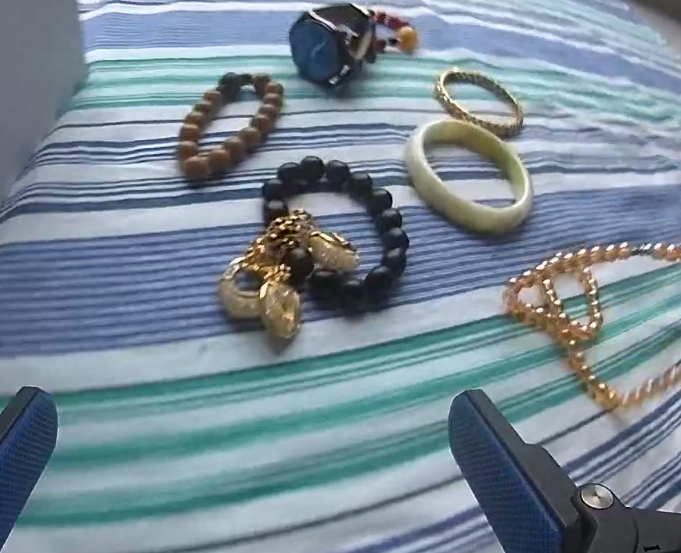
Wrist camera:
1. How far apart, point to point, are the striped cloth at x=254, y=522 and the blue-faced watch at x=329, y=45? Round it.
25 cm.
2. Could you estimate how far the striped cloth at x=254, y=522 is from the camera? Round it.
14 cm.
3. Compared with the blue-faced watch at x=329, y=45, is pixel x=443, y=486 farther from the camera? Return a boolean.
False
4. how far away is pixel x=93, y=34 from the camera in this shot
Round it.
27 cm.
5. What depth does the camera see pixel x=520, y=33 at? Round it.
41 cm.
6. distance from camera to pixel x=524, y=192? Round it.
26 cm.
